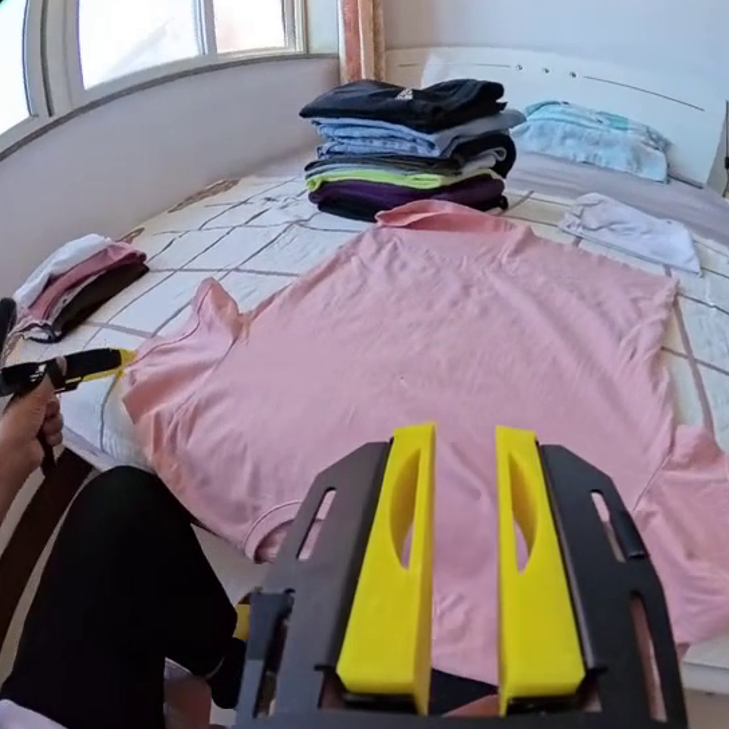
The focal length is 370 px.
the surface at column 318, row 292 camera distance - 56.4 centimeters
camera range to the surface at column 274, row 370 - 44.4 centimeters
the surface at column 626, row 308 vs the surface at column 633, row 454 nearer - The surface at column 633, row 454
